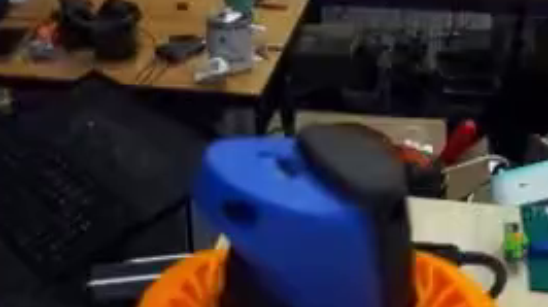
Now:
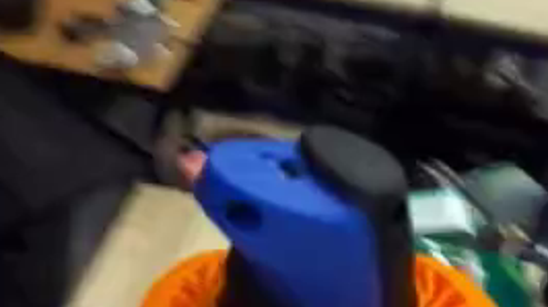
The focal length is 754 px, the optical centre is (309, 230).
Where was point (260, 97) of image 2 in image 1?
[360, 99]
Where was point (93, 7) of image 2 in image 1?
[186, 27]
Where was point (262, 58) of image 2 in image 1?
[358, 64]
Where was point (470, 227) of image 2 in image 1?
out of view
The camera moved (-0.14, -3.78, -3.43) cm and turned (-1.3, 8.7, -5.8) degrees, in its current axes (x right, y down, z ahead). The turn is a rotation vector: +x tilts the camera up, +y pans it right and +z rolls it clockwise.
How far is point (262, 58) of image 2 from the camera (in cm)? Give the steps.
Match in image 1: (358, 64)
Lens distortion: small
With the camera's turn undone = (358, 64) rotated by (1.3, -8.7, 5.8) degrees = (261, 46)
Parallax in y = 46 - 58 = -12 px
Pixels from centre = 46 - 230 = -184 px
Depth = (focal length * move down - pixels from centre * move ahead) / parallax = (754 * (-3.78) - (-184) * (-3.43)) / (-12) = (-2850.12 - 631.12) / (-12) = -3481.24 / (-12) = 290.1 cm
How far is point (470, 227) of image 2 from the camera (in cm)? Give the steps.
Match in image 1: out of view, so can't triangulate
Depth by eye ~ 104.0 cm
